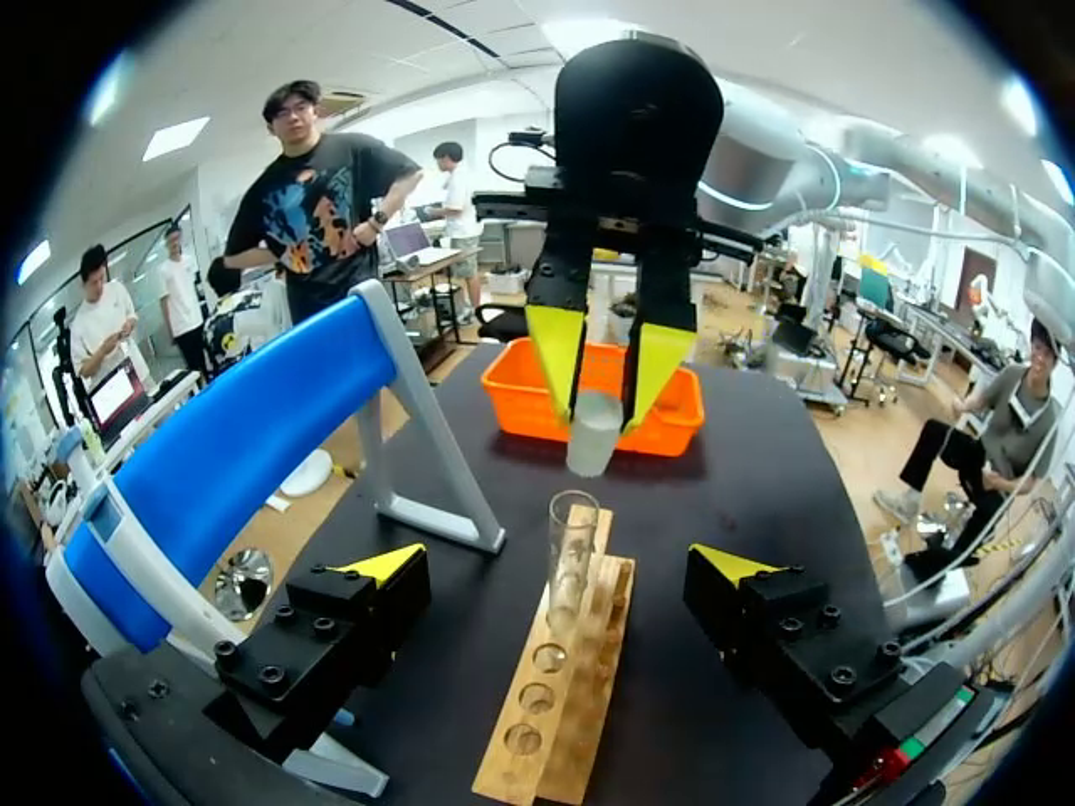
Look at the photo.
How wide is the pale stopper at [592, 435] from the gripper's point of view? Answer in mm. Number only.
17
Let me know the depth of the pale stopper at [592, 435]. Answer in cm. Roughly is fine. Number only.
12
